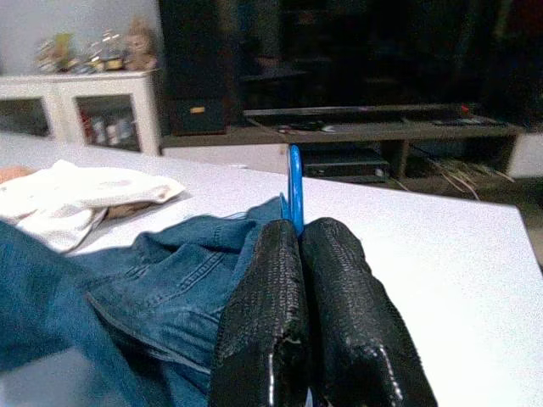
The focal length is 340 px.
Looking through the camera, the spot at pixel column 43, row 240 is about 44.7 cm away.
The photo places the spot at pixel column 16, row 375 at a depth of 27.4 cm.
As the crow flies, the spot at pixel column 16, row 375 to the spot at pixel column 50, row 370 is 2.6 cm.
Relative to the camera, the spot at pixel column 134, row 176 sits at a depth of 57.1 cm.
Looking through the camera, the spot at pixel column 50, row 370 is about 27.5 cm away.
